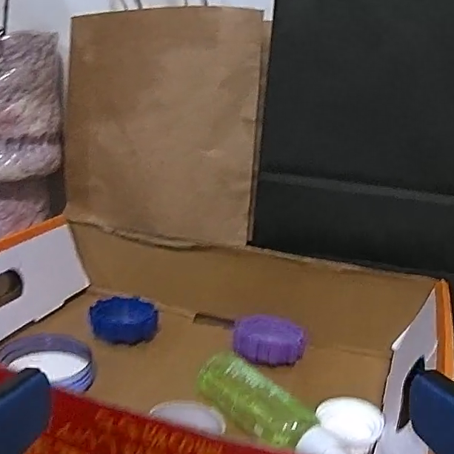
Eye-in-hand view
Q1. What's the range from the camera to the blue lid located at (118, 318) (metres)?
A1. Somewhere near 0.418 m.

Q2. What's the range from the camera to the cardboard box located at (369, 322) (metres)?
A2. Somewhere near 0.417 m.

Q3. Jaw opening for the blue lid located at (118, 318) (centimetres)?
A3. Looks like 5.4 cm.

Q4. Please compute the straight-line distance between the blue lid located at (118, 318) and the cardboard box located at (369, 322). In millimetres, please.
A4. Approximately 195 mm.

